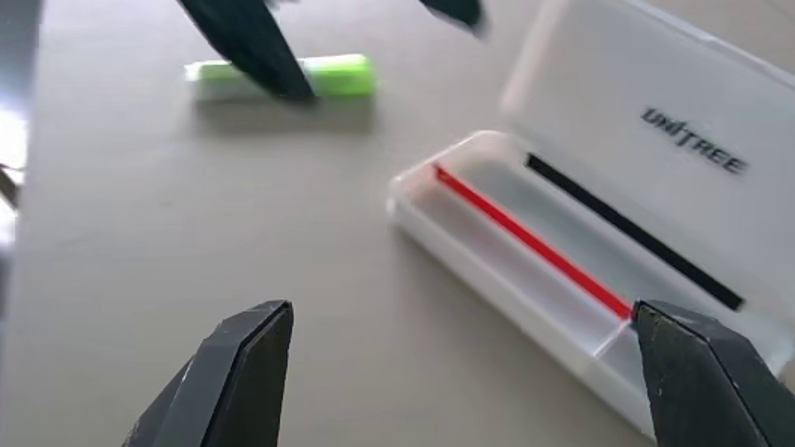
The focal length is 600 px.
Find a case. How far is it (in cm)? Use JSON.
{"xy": [652, 214], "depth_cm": 30.0}
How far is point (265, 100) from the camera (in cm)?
36.7
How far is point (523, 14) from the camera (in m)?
0.466
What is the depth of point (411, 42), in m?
0.425
